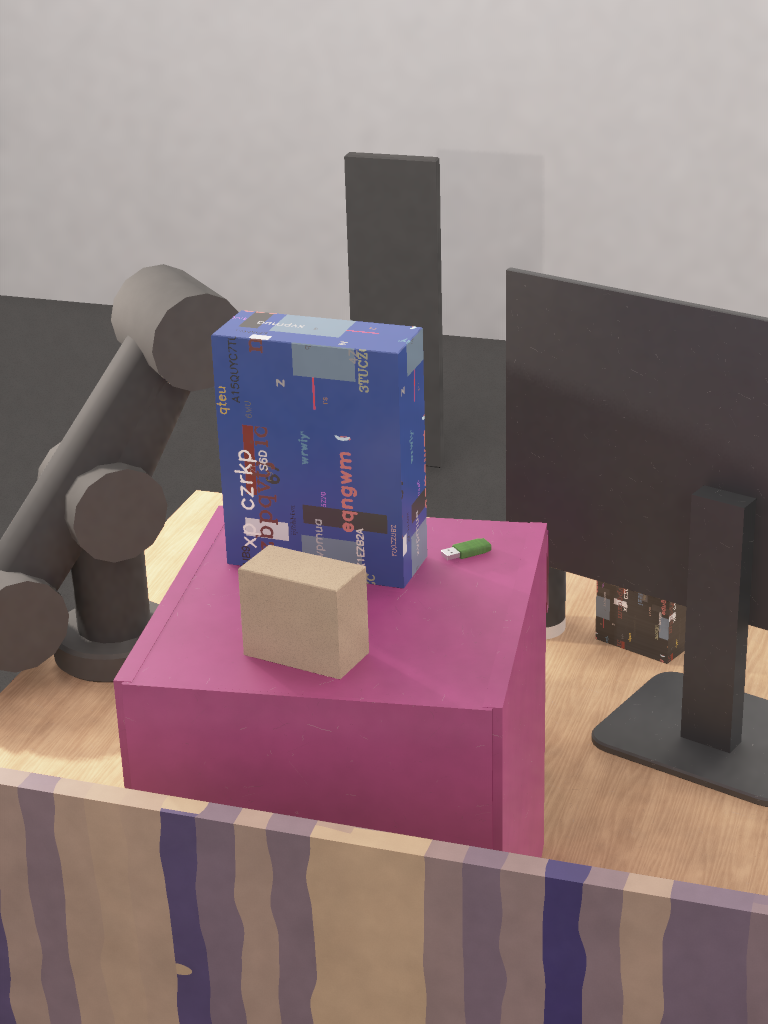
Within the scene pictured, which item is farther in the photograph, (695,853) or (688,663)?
(688,663)

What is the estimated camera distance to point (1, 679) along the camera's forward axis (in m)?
3.725

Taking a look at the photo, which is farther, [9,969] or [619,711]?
[619,711]

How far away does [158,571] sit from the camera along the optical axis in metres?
2.314

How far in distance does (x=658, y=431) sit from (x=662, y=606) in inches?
11.05

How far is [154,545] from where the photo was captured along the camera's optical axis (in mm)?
2378

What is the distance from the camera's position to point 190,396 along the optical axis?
16.488 ft

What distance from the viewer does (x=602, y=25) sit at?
4.883 m

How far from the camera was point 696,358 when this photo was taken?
1.786 meters

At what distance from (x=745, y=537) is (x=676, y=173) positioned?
333.5cm

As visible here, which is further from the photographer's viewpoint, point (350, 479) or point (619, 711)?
point (619, 711)

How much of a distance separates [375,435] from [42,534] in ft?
2.071

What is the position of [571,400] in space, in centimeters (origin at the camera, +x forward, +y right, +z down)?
(189.0, 18.5, -11.0)

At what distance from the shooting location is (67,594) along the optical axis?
4.037 m

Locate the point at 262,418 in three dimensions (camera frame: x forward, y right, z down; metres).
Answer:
(1.519, -0.096, -0.074)

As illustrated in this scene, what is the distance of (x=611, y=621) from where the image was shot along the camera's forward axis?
210.9 centimetres

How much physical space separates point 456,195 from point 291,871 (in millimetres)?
4028

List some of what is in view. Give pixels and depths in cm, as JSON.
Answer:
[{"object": "box", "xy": [323, 440], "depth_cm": 150.9}]
